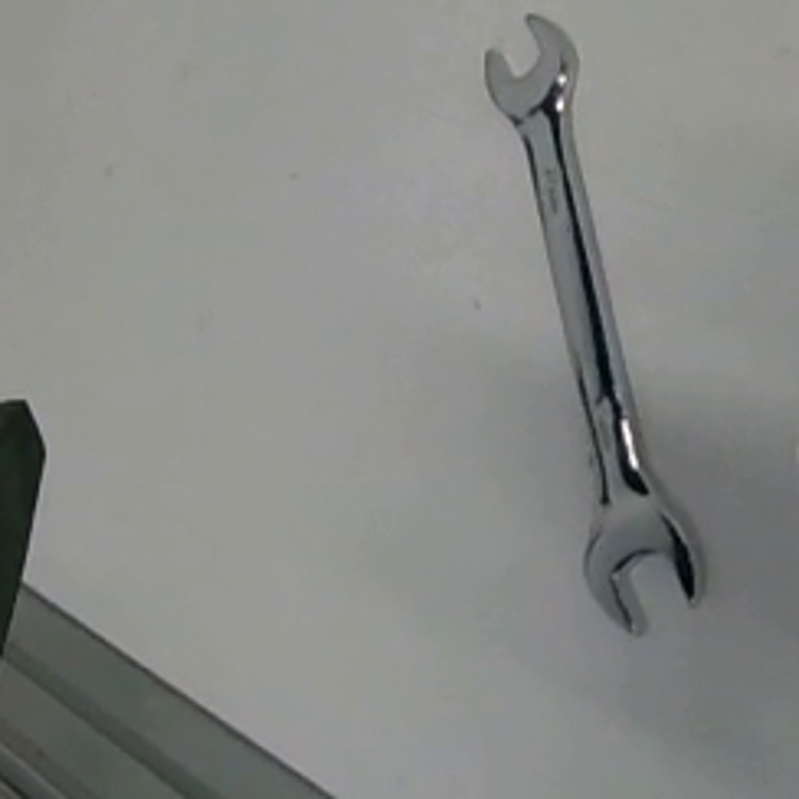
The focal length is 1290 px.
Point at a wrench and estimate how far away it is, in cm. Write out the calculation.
Pixel: (640, 525)
Edge pixels: (522, 74), (640, 557)
Size in the image = √((640 − 522)² + (557 − 74)²) = 497 px
Physical size ≈ 12.3 cm
Depth = focal length × physical size ÷ size in the image = 1290 × 12.3 ÷ 497 = 31.9 cm
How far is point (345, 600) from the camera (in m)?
0.357
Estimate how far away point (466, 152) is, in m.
0.342
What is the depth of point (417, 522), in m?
0.343
